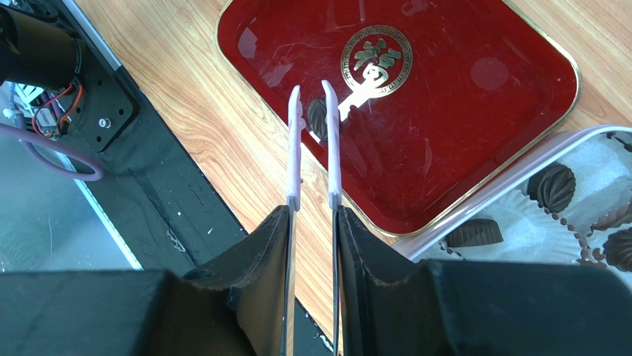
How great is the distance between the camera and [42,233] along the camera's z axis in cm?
36.3

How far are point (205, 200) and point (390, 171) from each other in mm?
173

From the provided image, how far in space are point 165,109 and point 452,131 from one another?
0.855 feet

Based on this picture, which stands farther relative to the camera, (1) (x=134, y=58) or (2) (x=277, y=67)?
(1) (x=134, y=58)

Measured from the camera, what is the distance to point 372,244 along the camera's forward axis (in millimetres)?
95

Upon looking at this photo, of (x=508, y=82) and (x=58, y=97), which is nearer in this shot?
(x=508, y=82)

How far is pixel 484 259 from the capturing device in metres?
0.222

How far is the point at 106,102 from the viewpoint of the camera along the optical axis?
1.039ft

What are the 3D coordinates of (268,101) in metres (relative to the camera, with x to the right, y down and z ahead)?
(-0.035, -0.062, 0.261)

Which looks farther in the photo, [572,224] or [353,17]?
[353,17]

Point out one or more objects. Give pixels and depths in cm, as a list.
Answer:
- tin (519, 167): 19.7 cm
- red tray (460, 133): 23.5 cm

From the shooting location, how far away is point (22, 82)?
0.286 metres

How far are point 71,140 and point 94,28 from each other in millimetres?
120

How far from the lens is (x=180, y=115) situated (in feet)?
1.003

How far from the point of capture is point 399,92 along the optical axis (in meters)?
0.245

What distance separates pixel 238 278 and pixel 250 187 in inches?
8.87

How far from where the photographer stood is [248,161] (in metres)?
0.288

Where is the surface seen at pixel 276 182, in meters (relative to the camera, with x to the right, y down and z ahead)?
(-0.031, 0.005, 0.282)
